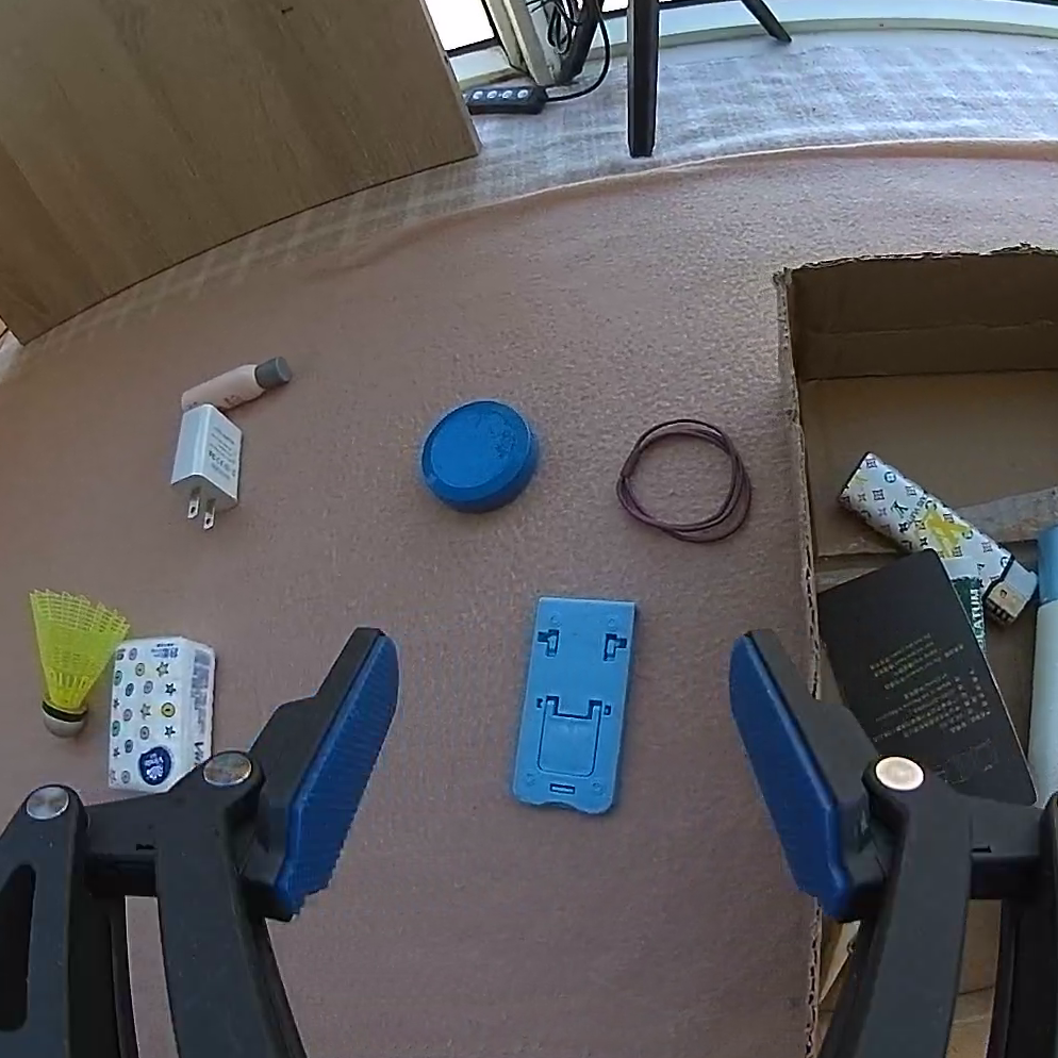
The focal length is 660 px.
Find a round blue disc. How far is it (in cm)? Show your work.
Location: (483, 450)
Endpoints: (438, 498), (521, 415)
Span in the image = sqrt((521 - 438)^2 + (498 - 415)^2) = 117 px
Actual span: about 4.9 cm
Distance = focal length * actual span / span in the image = 660 * 4.9 / 117 = 27.6 cm
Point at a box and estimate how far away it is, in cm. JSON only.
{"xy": [1045, 389], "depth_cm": 22.3}
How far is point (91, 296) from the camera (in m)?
0.492
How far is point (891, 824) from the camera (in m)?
0.064
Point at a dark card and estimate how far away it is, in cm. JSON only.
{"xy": [909, 666], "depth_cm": 18.0}
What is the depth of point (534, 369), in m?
0.304
